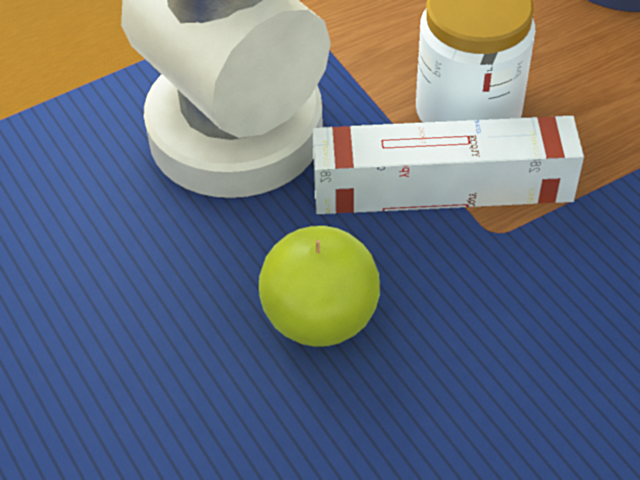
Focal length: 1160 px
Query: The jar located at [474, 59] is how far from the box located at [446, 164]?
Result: 7.4 centimetres
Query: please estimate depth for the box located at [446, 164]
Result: That's 77.9 centimetres.
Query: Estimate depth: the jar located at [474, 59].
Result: Approximately 78.5 centimetres.
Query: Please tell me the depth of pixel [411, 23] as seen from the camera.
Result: Approximately 93.8 centimetres.
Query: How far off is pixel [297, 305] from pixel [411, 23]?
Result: My estimate is 33.4 centimetres.
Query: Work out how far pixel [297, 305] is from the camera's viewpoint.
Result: 69.8 centimetres or so.
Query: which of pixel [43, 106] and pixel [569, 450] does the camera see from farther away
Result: It's pixel [43, 106].
